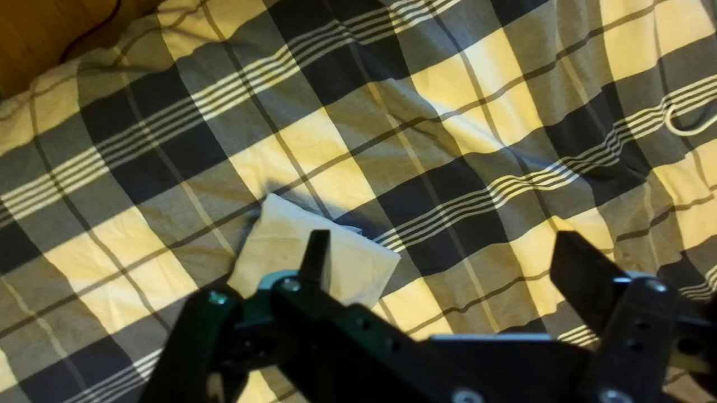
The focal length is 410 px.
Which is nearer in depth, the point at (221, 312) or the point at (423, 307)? Looks like the point at (221, 312).
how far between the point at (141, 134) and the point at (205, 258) About 202 mm, straight-line.
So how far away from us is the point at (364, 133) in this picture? Depth: 593 mm.
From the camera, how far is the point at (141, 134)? About 585 mm from the camera.
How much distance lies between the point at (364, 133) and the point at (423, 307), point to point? I'd say 303 mm.
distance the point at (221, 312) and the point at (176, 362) Straight line: 18 mm.
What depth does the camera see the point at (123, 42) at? About 621 mm from the camera.
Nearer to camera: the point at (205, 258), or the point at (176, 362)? The point at (176, 362) is nearer the lens.
